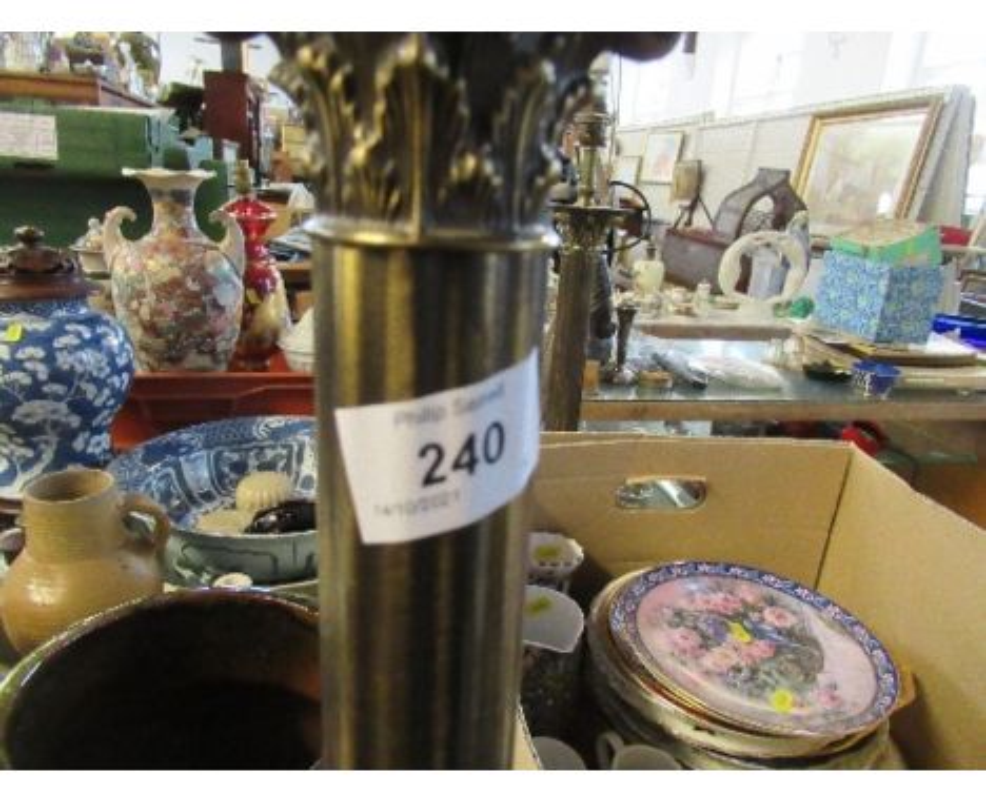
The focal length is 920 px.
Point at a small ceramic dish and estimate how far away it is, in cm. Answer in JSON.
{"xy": [755, 651], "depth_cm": 58.0}
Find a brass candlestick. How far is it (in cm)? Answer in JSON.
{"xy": [416, 337], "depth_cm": 29.9}
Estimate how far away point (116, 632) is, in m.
0.451
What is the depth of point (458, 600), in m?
0.317
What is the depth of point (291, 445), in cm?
69.7
